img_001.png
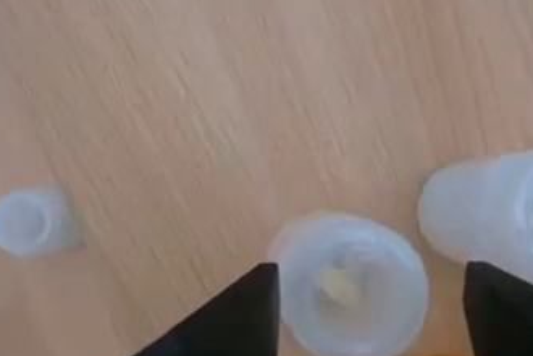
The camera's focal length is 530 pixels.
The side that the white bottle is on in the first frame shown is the right.
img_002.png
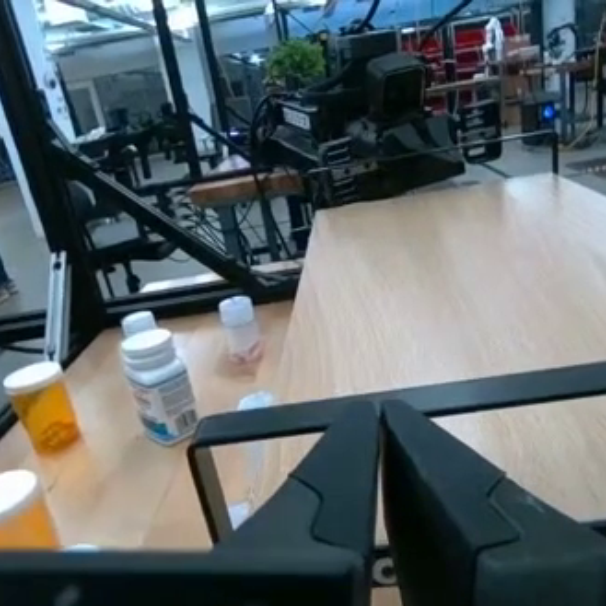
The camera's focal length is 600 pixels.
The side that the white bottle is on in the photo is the left.
